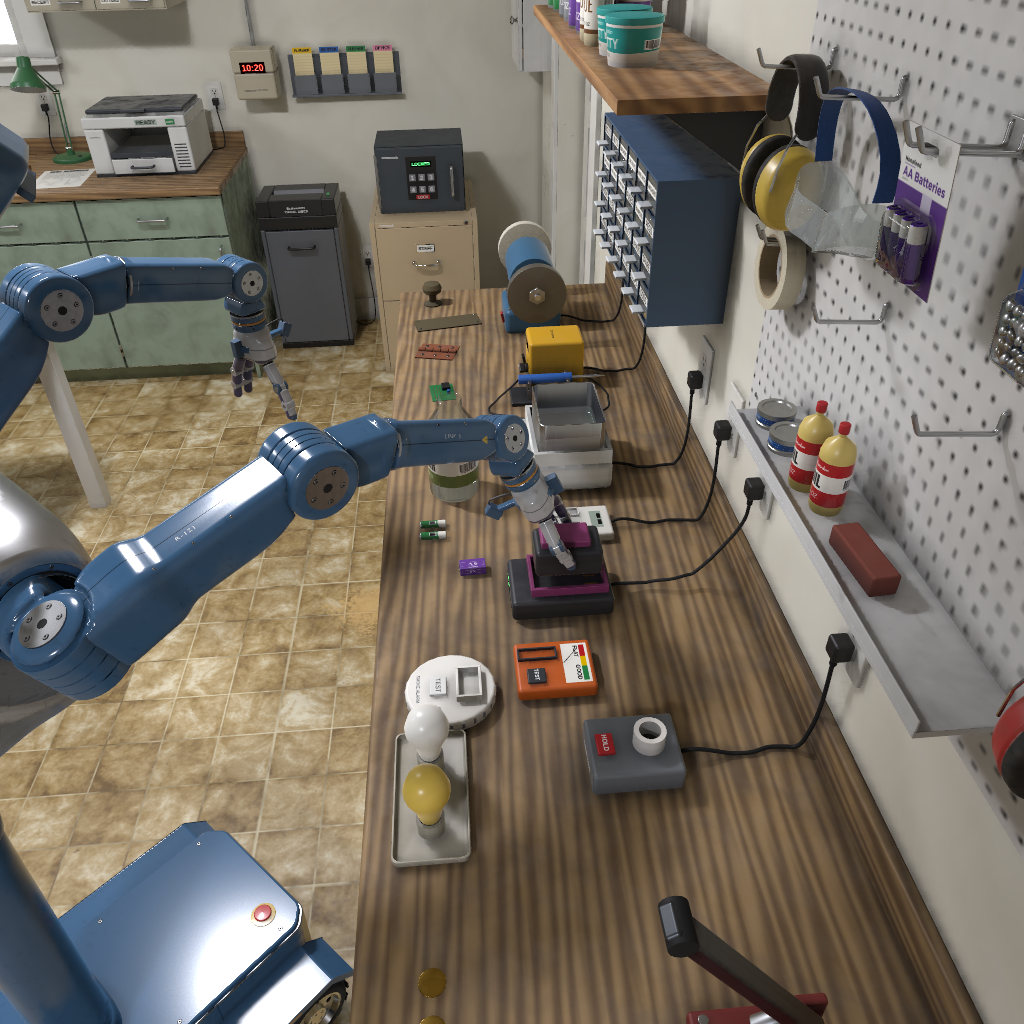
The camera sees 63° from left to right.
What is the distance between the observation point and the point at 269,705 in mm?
2414

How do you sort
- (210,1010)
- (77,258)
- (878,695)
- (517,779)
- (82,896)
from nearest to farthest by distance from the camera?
(878,695), (517,779), (210,1010), (82,896), (77,258)

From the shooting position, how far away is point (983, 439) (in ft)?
2.428

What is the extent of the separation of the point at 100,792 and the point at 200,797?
26.8 centimetres

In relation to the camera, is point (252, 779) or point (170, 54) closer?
point (252, 779)

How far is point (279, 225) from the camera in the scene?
3.916 meters

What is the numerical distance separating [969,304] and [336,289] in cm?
371.1

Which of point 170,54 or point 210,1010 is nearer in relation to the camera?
point 210,1010

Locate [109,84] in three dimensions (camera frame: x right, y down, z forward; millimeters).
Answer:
(-1824, -1938, 3807)

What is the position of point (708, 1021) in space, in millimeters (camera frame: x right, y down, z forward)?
(206, 533, 878)

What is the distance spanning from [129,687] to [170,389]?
1900 millimetres

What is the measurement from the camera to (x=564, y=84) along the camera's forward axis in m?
3.428

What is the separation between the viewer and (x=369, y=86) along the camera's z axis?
3.857 meters

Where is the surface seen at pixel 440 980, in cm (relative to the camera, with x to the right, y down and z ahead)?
(-8.0, 52.2, 93.6)

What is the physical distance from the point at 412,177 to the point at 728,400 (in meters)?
2.620

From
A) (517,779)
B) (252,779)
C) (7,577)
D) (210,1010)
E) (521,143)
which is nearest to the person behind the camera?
(7,577)

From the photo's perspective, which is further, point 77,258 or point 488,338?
point 77,258

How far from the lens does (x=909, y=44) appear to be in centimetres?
81.8

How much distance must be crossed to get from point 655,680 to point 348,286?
11.139 ft

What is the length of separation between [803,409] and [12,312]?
3.579 feet

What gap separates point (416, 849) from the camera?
41.83 inches

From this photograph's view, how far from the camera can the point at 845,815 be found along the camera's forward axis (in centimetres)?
108.0

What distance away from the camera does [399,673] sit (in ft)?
4.280
